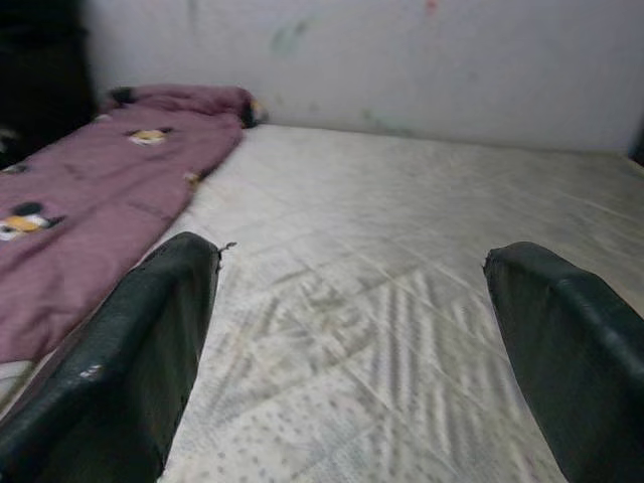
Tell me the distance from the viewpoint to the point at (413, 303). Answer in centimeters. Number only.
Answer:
67.7
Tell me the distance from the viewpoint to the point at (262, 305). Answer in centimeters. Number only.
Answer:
65.3
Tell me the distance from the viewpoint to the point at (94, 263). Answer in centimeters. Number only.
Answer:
68.2
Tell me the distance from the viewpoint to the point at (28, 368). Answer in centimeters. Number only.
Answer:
51.7
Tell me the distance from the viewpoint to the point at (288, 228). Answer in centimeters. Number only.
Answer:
85.1
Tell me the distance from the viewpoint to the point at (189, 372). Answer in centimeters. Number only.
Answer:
8.4
